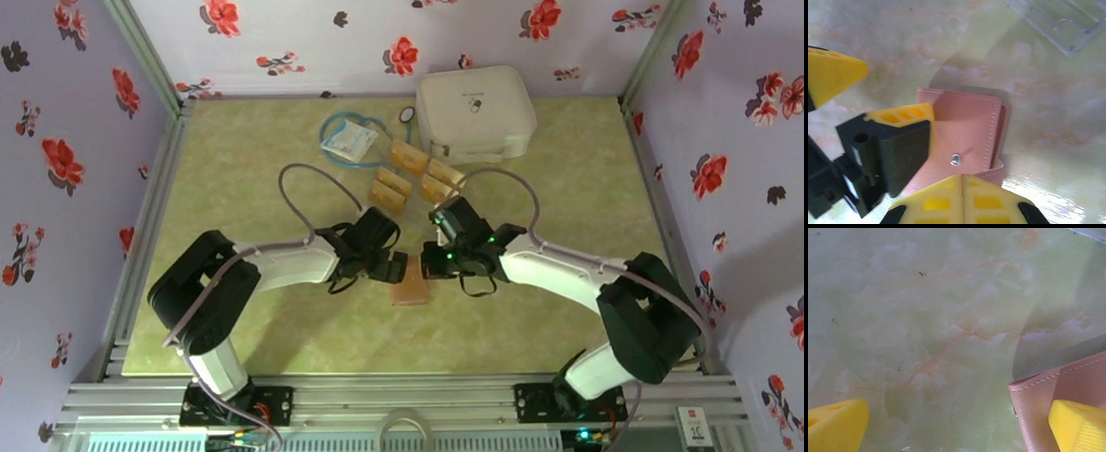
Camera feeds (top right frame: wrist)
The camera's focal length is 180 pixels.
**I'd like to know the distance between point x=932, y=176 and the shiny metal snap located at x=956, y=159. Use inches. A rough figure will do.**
1 in

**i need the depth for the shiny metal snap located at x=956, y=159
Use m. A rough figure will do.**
0.14 m

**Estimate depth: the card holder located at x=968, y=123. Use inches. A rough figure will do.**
5 in

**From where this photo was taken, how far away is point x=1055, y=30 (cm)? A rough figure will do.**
12 cm

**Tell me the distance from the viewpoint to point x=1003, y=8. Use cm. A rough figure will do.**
13 cm

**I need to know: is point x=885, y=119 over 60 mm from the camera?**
yes

